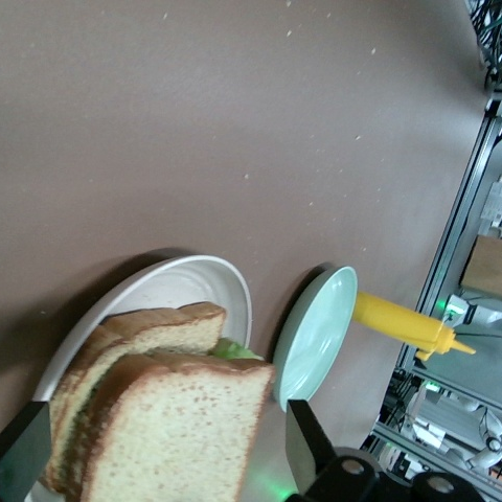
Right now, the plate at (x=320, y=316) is 43 cm from the gripper tips.
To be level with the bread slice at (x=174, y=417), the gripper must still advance 6 cm.
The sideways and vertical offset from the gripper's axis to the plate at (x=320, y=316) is 18 cm to the right and 6 cm down.
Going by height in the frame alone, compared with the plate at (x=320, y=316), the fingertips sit lower.
